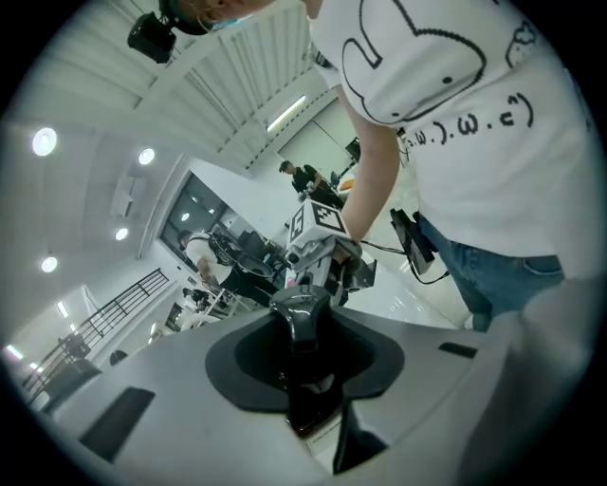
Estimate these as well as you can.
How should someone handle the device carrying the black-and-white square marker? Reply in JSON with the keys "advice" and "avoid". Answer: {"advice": "hold it firmly by its body and keep the marker clean and visible", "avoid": "tugging on cables or bending the marker"}
Estimate, in the real 3D scene, the distance from the surface at [266, 234] to the surface at [217, 145]. Answer: 304.6 centimetres.
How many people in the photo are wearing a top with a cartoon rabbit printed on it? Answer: Just one.
What's the distance to the spot at [299, 321] from the camera position? Answer: 8.3 centimetres.
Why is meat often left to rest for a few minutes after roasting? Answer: Resting helps the meat keep more of its juices when it is cut.
Compute the norm of the vector from the spot at [299, 321] to the surface at [306, 307]. Answer: 1.1 centimetres.
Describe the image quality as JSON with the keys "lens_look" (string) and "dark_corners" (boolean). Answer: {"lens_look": "fisheye", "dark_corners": true}
